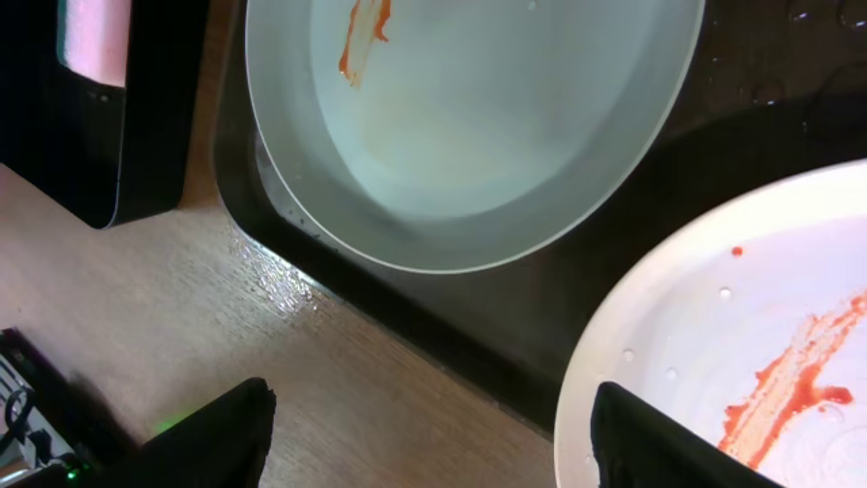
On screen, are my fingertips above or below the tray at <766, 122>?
below
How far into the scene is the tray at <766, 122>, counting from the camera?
around 14.2cm
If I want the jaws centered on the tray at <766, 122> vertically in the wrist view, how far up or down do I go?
4.8cm up
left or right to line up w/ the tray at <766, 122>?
right
